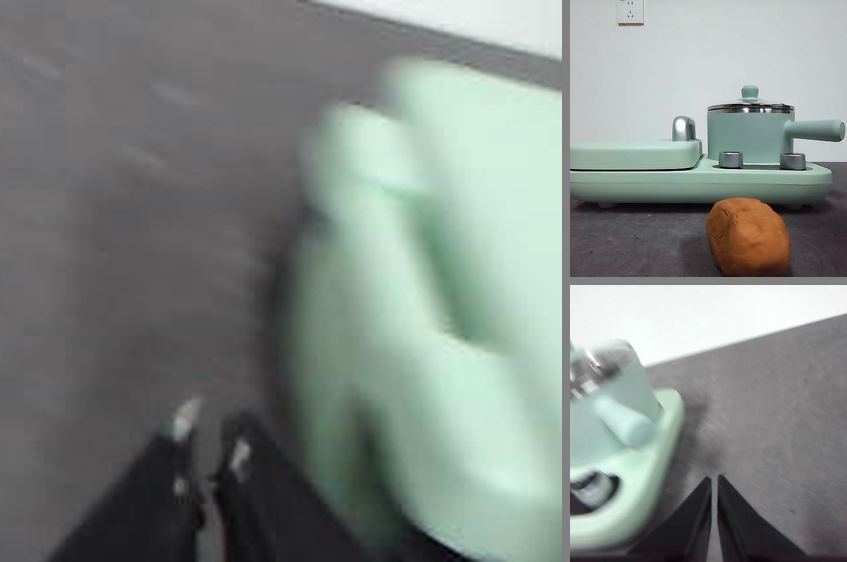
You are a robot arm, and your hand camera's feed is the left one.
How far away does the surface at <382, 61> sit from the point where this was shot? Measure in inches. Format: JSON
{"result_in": 26.3}
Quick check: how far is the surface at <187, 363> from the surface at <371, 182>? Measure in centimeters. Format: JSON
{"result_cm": 8.2}
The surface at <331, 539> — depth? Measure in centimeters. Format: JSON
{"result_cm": 9.6}
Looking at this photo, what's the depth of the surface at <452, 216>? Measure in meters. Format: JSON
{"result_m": 0.331}
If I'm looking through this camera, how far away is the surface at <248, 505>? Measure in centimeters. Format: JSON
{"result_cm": 10.1}
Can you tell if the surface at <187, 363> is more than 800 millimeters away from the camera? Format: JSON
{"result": false}
